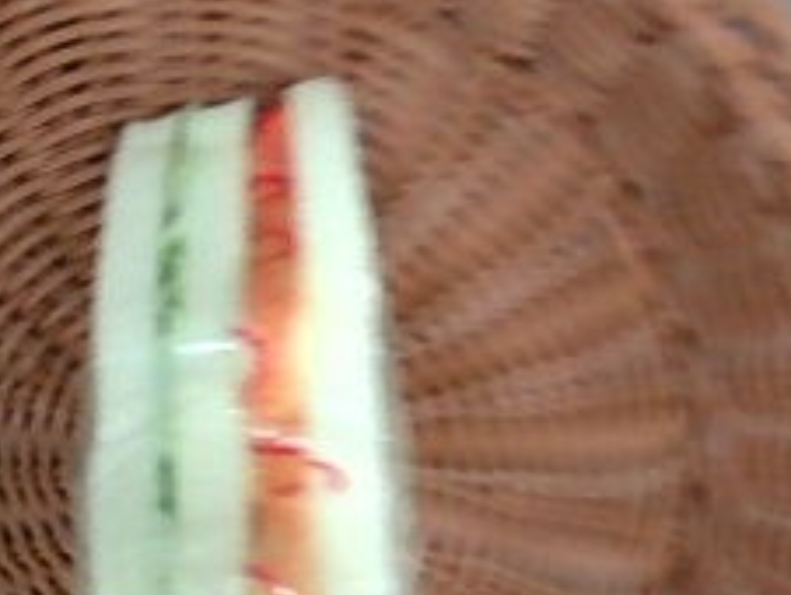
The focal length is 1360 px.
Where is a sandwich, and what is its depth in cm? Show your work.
Location: (246, 540)
Edges: (82, 532), (408, 521)
Size in pixels = sqrt((408 - 82)**2 + (532 - 521)**2) = 326 px
True size ~ 5.4 cm
Distance = focal length * true size / size in pixels = 1360 * 5.4 / 326 = 22.5 cm
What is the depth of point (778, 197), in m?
0.25
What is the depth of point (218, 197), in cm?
25.3
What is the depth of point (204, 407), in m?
0.23
